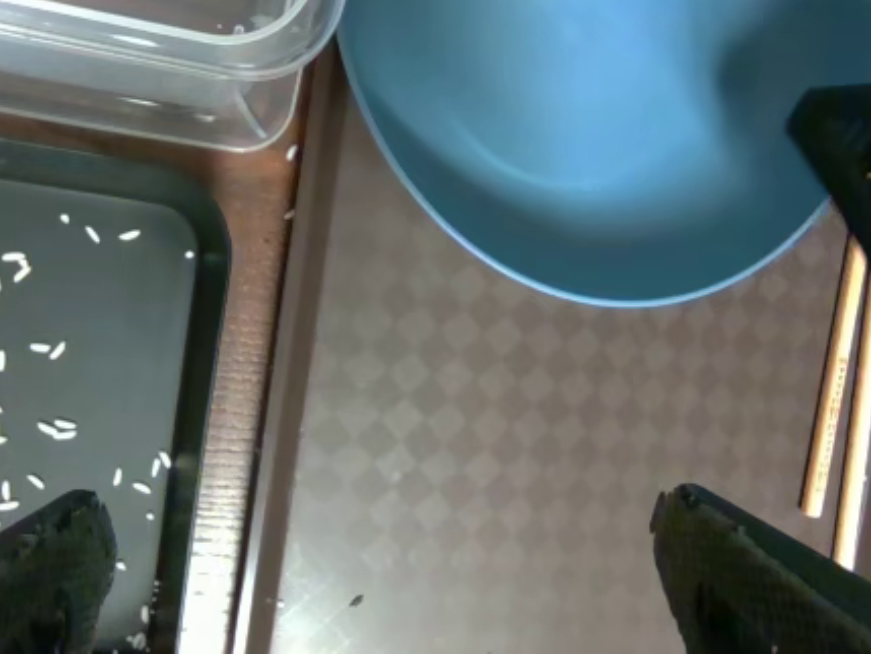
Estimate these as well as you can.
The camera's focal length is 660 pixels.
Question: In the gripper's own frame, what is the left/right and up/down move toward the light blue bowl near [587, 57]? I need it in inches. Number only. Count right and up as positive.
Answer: (+3.3, +1.6)

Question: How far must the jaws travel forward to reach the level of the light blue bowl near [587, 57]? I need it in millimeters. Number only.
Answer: 202

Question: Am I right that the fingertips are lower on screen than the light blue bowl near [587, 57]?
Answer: yes

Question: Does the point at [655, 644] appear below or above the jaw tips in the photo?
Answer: below

